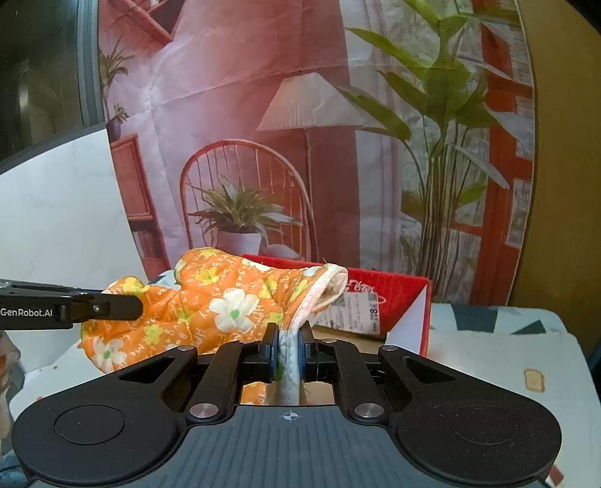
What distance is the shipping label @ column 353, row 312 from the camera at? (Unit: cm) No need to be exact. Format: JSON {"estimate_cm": 43}
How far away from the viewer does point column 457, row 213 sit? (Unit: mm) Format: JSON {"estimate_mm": 513}
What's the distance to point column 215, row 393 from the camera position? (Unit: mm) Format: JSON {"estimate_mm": 64}
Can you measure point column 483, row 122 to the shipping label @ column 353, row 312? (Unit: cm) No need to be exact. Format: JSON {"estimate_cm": 45}
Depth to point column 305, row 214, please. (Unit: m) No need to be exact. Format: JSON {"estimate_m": 0.67}
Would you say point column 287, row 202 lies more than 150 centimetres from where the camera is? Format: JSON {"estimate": false}
